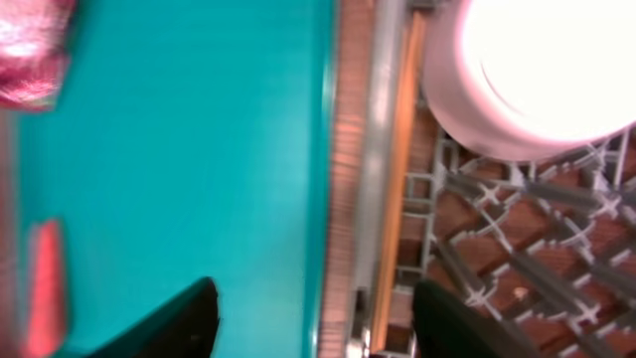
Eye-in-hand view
Prompt: In which direction and by how much should the end effector translate sideways to align with the red-and-white wrapper, in millimetres?
Response: Left by 235 mm.

Prompt: How far forward, along the gripper's axis, is the red-and-white wrapper from the tips of the jaws, in millimetres?
Response: 223 mm.

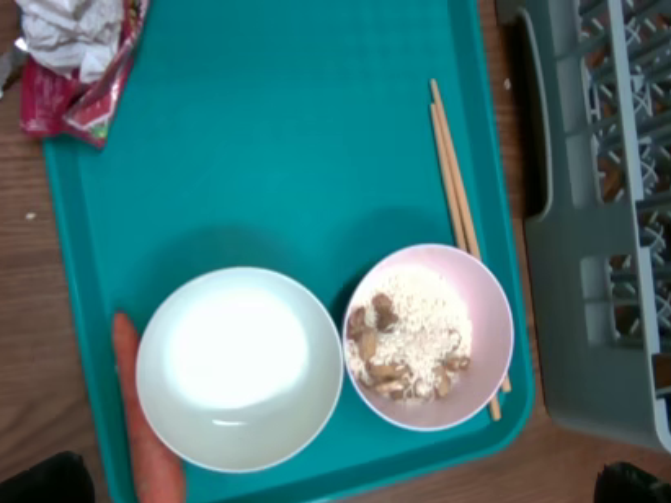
Prompt: In which direction and by how much should the end effector translate sideways to align with the pale pink bowl at x=435, y=415, in millimetres?
Response: Right by 61 mm.

Prompt: How far forward, along the gripper's axis, is the pale pink bowl at x=435, y=415 from the tips of the jaws, in millimetres?
Response: 215 mm.

